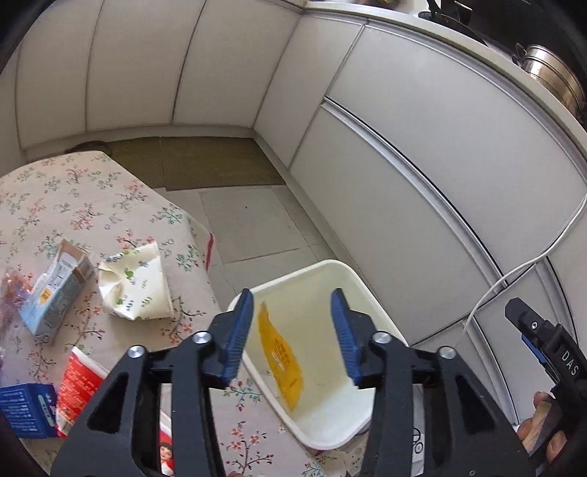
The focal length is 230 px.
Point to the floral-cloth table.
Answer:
(92, 205)

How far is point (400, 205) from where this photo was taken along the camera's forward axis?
19.70 inches

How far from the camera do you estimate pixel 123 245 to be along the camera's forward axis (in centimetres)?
23.1

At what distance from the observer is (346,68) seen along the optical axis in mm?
529

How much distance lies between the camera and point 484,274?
34.2cm

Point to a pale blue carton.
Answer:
(55,294)

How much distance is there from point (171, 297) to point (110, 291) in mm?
72

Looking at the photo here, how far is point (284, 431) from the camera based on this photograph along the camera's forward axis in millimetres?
172

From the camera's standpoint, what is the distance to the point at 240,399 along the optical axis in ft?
0.594

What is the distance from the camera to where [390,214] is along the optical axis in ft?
1.737

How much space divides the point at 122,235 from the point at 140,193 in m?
0.090

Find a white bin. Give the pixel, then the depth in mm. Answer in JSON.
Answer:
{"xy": [352, 279], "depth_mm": 357}

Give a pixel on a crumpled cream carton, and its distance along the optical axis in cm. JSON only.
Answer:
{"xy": [136, 284], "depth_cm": 18.6}

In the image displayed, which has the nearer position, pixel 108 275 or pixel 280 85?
pixel 108 275

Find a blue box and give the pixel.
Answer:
[26, 409]

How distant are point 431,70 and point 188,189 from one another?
0.806m

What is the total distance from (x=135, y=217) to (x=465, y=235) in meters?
0.599

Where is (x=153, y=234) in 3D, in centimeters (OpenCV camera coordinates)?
(-18.7, -0.7, 26.3)

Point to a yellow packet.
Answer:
(281, 361)

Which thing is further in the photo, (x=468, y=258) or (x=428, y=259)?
(x=428, y=259)

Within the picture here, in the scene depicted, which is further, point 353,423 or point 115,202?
point 115,202

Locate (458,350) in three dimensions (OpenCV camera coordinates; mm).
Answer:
(400, 270, 391)

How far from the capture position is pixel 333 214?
691 millimetres
